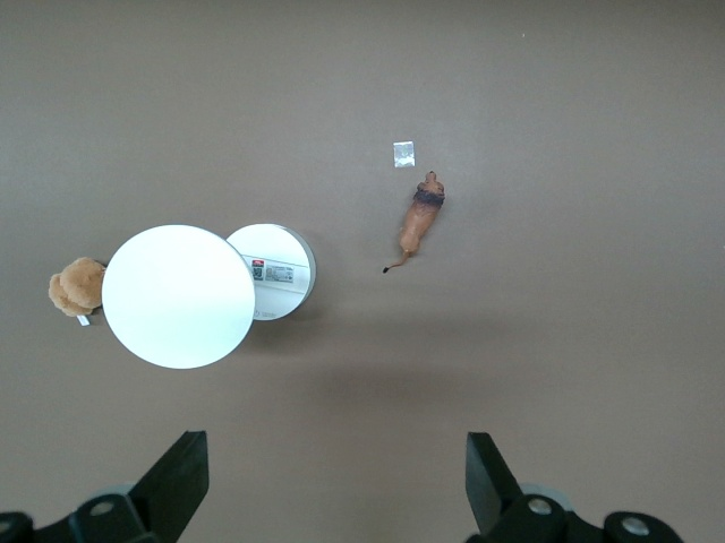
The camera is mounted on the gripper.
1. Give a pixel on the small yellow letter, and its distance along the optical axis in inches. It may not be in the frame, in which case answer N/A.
N/A
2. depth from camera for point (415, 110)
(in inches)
20.6 in.
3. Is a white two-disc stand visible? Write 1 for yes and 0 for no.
1
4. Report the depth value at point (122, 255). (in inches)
13.2 in.
